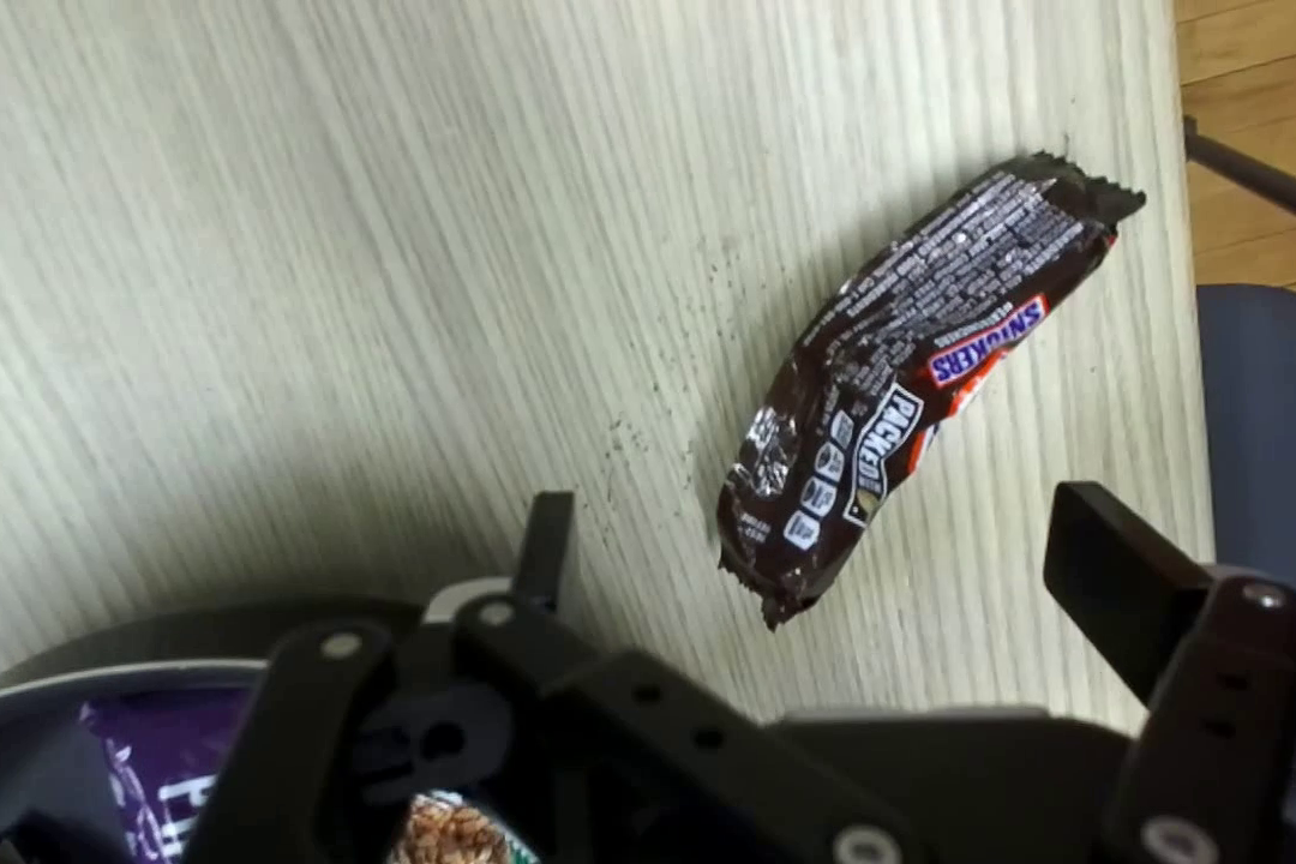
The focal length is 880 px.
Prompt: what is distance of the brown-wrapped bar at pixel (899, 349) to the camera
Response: Around 8.0 inches.

